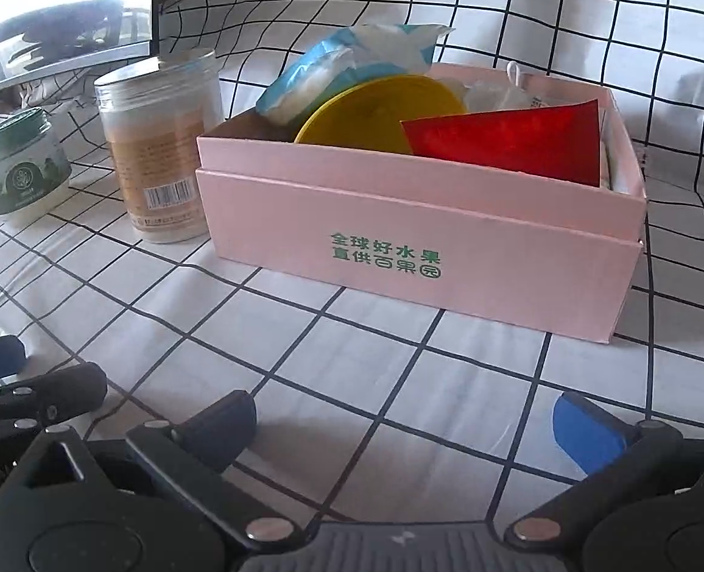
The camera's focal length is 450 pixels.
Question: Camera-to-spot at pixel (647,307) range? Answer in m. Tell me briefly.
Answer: That's 0.183 metres.

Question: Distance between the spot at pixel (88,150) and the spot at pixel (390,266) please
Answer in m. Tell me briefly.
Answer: Best guess: 0.411 metres.

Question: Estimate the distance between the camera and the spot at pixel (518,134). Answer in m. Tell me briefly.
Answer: The camera is 0.166 metres from the spot at pixel (518,134).

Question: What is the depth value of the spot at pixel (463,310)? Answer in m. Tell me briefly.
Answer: The spot at pixel (463,310) sits about 0.190 metres away.

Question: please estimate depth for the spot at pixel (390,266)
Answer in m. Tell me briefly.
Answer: The spot at pixel (390,266) sits about 0.191 metres away.

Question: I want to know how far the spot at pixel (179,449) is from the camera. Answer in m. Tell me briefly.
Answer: It's roughly 0.080 metres from the lens.

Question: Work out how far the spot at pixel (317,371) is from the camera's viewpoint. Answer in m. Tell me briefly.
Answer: Estimated at 0.171 metres.

